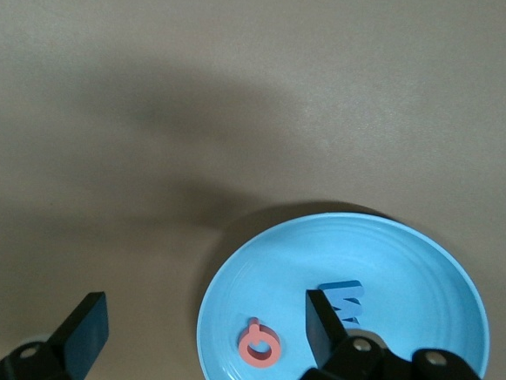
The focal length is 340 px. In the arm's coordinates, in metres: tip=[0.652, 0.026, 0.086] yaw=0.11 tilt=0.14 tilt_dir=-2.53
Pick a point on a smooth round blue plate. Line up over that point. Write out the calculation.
Smooth round blue plate: at (421, 301)
Where the gripper would land: (228, 230)
Gap right in the picture ≈ 0.140 m
Gap up in the picture ≈ -0.049 m
Picture right, in the arm's axes = (cos(yaw), sin(yaw)) = (cos(0.11), sin(0.11)) = (0.994, 0.110)
Picture up, in the arm's axes = (-sin(yaw), cos(yaw)) = (-0.110, 0.994)
Move = gap right · picture right + gap up · picture up = 0.140 · (0.994, 0.110) + (-0.049) · (-0.110, 0.994) = (0.145, -0.033) m
Target = tip + move = (0.652, 0.026) + (0.145, -0.033) = (0.797, -0.007) m
Distance to move = √(0.145² + (-0.033)²) = 0.149 m
Lined up before moving (within 0.02 m)? 0.149 ≥ 0.02, so no
